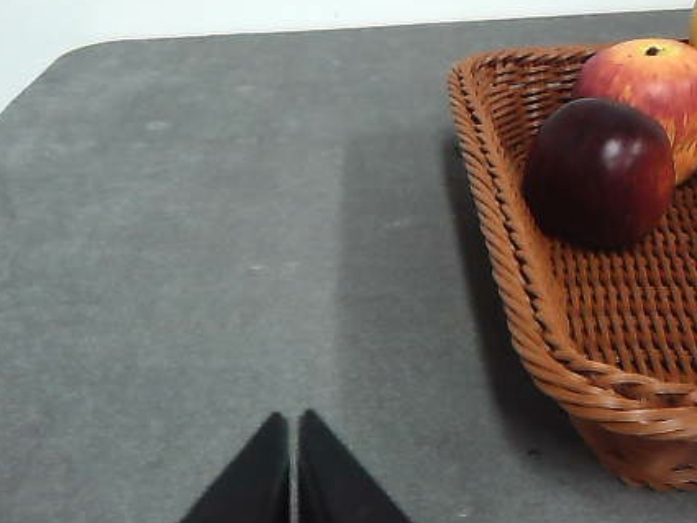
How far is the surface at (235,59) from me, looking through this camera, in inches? about 25.7 in
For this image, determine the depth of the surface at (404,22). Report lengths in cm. about 70.0 cm
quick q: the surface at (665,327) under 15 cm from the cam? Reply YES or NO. NO
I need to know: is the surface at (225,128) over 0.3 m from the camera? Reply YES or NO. YES
